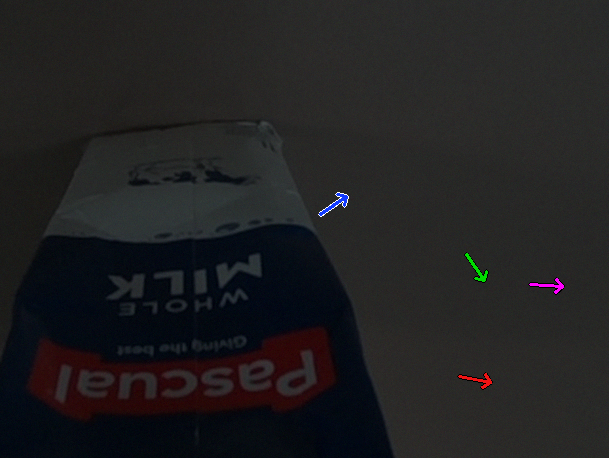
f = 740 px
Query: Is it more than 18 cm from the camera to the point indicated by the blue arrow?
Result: Yes.
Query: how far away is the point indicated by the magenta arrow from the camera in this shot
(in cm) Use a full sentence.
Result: Along the camera's viewing axis, the point indicated by the magenta arrow is 33.5 cm out.
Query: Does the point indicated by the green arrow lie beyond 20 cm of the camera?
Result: Yes.
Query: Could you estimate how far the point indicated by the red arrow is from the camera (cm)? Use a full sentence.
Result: The point indicated by the red arrow sits 35.2 cm from the camera.
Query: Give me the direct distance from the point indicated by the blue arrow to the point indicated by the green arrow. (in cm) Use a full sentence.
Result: distance from the point indicated by the blue arrow to the point indicated by the green arrow is roughly 7.6 cm
